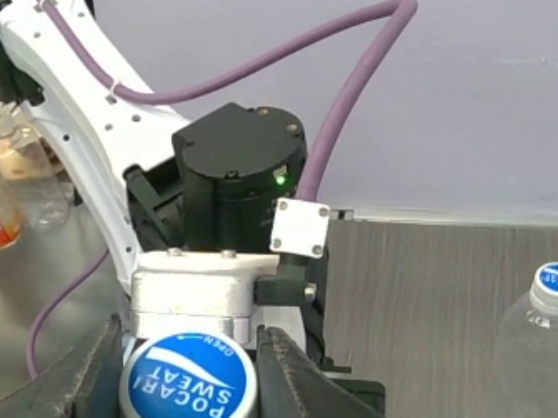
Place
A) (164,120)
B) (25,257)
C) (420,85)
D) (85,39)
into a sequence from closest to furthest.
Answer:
(164,120)
(85,39)
(420,85)
(25,257)

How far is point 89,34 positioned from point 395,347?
0.43m

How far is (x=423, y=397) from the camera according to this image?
63.2 centimetres

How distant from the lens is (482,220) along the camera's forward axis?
0.84 meters

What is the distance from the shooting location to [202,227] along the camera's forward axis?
0.30 metres

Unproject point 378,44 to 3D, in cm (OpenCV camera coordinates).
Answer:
(3.6, -6.0, 25.1)

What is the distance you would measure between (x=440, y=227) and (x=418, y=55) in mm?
200

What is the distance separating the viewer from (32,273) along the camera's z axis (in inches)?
32.45

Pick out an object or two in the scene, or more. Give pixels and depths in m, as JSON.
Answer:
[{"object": "blue cap", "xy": [189, 390], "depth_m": 0.127}, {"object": "plain bottle", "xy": [540, 352], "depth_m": 0.481}]

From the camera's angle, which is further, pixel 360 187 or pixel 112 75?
pixel 360 187

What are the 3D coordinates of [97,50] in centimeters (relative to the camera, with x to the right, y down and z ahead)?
(-12.1, -10.5, 43.2)

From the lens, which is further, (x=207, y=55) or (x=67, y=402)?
(x=207, y=55)

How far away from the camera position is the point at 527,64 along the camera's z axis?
72.8 centimetres

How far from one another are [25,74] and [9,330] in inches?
15.16

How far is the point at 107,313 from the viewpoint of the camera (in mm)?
761

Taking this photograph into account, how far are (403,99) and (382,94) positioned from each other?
0.03 meters

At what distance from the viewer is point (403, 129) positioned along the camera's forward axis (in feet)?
2.66

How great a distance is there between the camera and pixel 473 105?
772 mm
